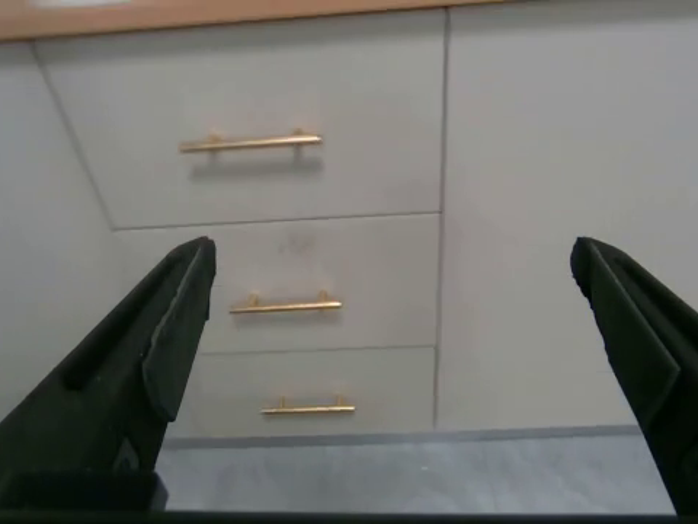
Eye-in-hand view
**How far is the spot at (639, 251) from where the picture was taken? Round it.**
Approximately 23 inches

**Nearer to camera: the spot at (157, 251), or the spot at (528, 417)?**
The spot at (157, 251)

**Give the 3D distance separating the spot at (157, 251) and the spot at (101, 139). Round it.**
Approximately 6 inches

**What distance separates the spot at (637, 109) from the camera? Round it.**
Approximately 19 inches

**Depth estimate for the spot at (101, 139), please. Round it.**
Approximately 21 inches

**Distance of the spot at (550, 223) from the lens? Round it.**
Approximately 22 inches

